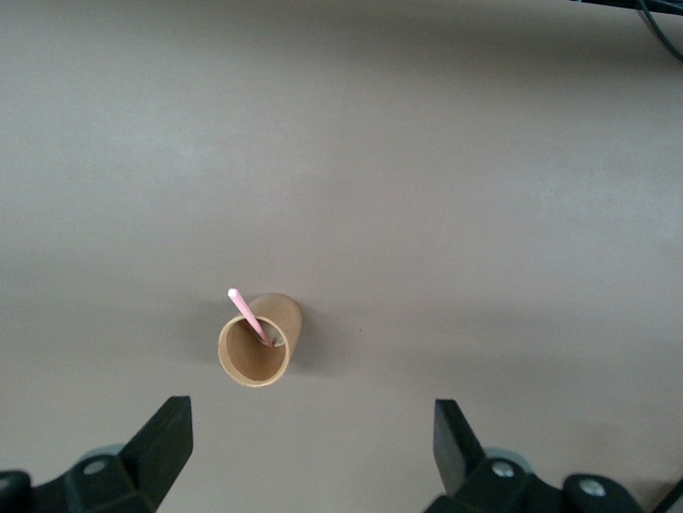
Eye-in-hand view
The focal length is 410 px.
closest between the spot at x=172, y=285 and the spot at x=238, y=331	the spot at x=238, y=331
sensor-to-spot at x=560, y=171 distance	535 millimeters
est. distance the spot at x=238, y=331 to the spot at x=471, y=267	310 millimeters
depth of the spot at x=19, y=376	580 millimeters
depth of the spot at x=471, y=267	551 millimeters
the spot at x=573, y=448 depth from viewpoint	579 millimeters
